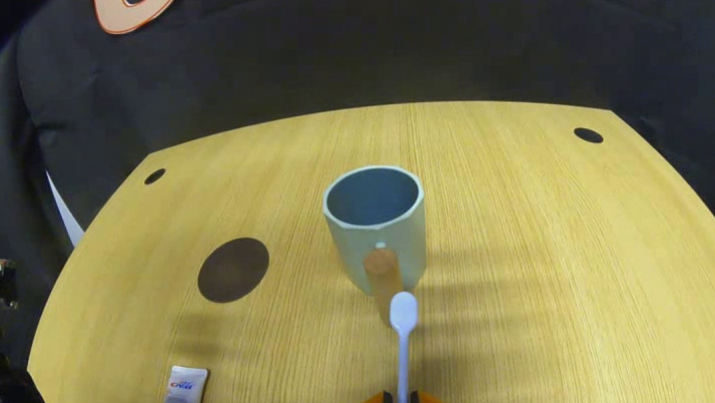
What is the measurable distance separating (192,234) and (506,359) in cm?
40.3

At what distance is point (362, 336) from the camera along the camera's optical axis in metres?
0.242

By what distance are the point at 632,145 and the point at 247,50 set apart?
71.6cm

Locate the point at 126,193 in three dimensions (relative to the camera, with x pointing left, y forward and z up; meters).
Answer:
(0.497, 0.559, 0.047)

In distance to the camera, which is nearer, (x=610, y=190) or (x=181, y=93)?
(x=610, y=190)

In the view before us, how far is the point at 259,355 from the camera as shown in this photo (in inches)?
9.47

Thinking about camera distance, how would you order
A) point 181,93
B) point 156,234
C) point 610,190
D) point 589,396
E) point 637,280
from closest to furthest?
point 589,396 < point 637,280 < point 610,190 < point 156,234 < point 181,93

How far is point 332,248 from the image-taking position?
12.91 inches

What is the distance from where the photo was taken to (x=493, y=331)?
22.2cm

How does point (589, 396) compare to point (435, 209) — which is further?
point (435, 209)

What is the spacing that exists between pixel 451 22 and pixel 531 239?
41.3cm

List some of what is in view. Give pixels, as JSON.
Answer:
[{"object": "slim toothbrush", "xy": [403, 345]}]

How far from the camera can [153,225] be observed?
43.6cm

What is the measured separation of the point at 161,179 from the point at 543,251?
65.3 cm

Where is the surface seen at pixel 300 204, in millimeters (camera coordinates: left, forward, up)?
(71, 399, -2)

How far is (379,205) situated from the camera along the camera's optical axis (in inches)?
11.17

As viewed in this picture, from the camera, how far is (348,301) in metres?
0.272

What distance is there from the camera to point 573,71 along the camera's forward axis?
45.7 cm
